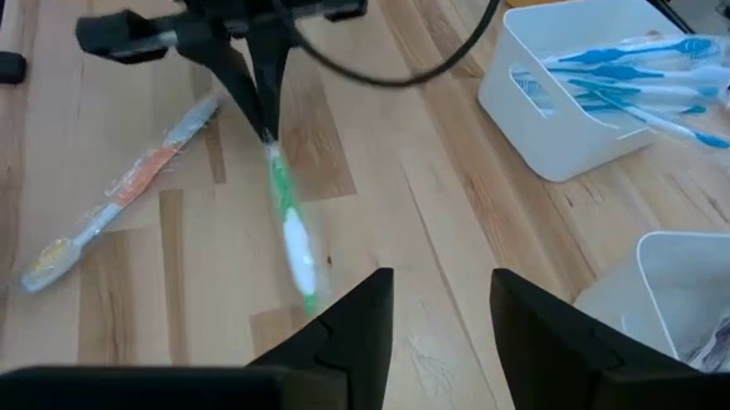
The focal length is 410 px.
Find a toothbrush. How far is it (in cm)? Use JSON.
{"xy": [59, 256], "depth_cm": 24.0}
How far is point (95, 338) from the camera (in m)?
0.224
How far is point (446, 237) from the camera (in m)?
0.311
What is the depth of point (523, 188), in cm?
35.5
